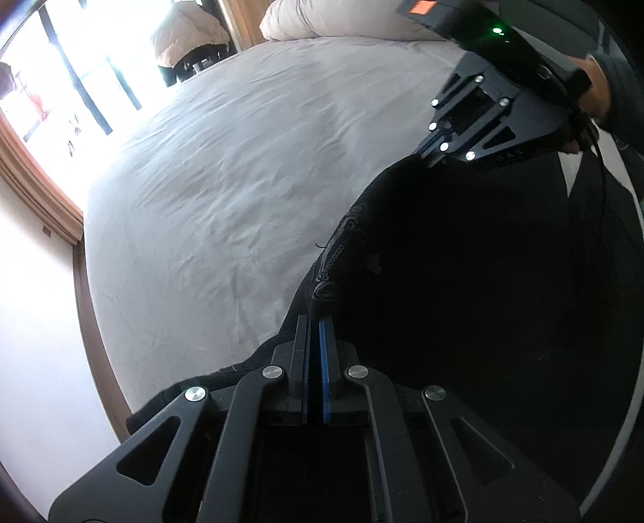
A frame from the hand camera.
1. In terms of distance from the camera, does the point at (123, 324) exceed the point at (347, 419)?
yep
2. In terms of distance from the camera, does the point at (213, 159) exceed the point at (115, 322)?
yep
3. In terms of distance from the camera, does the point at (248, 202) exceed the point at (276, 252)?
yep
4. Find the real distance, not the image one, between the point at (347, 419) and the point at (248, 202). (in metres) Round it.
roughly 0.26 meters
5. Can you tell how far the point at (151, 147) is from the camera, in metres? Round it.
roughly 0.46 meters
